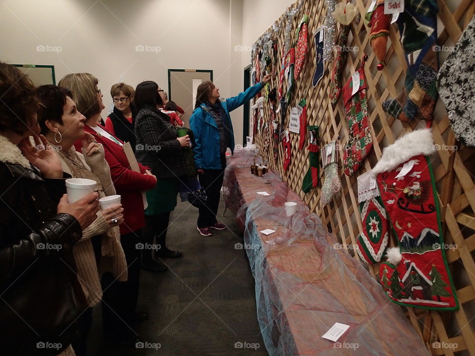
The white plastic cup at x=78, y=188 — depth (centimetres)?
Its depth is about 105.1cm.
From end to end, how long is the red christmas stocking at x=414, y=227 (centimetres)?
Around 51.4cm long.
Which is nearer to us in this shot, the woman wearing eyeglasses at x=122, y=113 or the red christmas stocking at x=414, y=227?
The red christmas stocking is closer to the camera.
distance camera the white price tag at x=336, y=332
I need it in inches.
Approximately 45.1in.
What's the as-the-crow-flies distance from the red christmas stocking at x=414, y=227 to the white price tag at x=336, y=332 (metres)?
Roughly 0.402m in a straight line.
